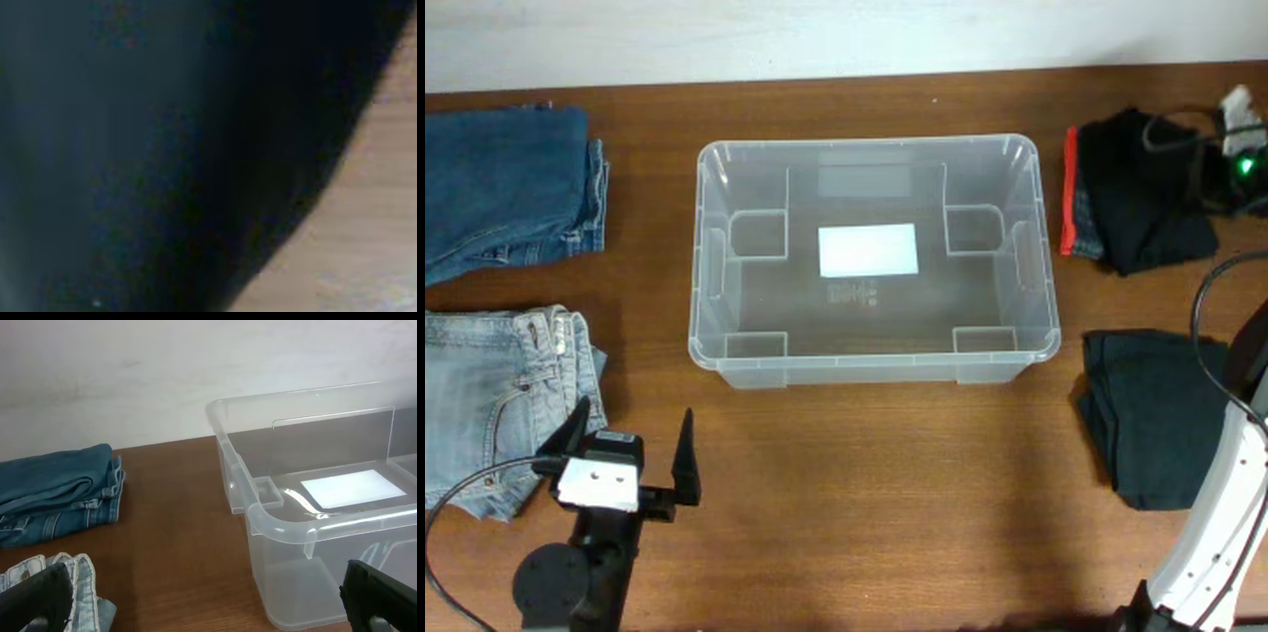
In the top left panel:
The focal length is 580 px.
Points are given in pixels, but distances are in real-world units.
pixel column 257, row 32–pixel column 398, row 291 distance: 0.07 metres
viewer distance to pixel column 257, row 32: 0.14 metres
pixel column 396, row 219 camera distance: 0.14 metres
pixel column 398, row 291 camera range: 0.15 metres
